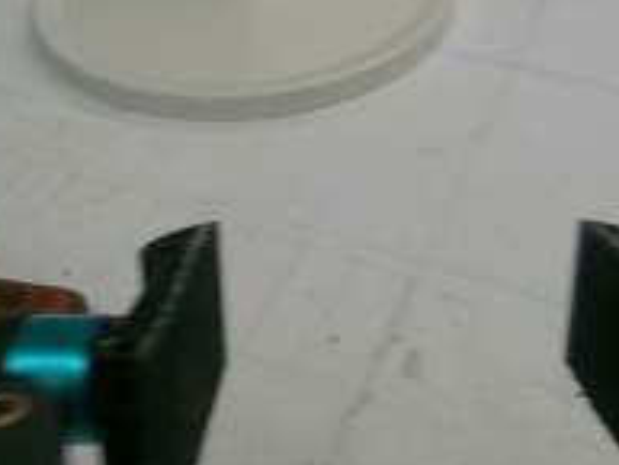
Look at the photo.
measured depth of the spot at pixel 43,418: 6.4 cm
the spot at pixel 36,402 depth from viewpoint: 6.6 cm
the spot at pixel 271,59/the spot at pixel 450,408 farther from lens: the spot at pixel 271,59
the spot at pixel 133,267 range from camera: 23.7 cm
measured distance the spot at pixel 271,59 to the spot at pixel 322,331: 13.6 cm
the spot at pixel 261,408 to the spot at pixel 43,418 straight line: 13.9 cm
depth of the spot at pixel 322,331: 21.6 cm
